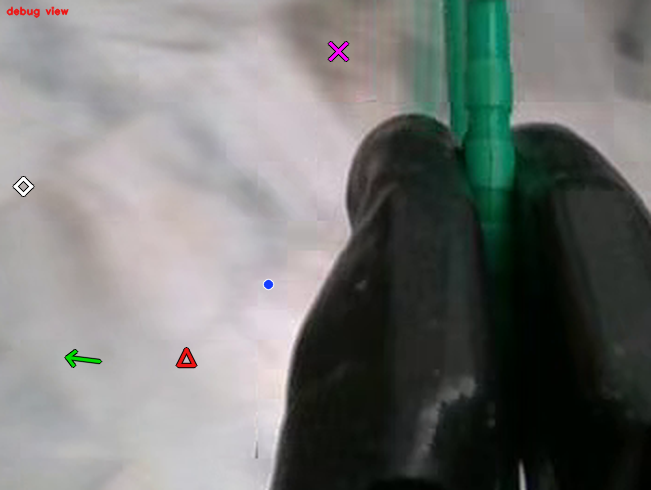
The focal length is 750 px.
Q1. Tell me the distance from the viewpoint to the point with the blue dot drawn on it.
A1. Approximately 872 mm.

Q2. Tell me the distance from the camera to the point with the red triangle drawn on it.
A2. Approximately 830 mm.

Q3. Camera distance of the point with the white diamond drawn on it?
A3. Approximately 879 mm.

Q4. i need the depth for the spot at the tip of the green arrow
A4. Approximately 820 mm.

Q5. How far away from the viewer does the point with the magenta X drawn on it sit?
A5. Approximately 1052 mm.

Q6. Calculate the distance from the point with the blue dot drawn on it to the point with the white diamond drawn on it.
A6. Approximately 302 mm.

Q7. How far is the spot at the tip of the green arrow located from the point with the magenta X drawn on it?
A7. Approximately 540 mm.

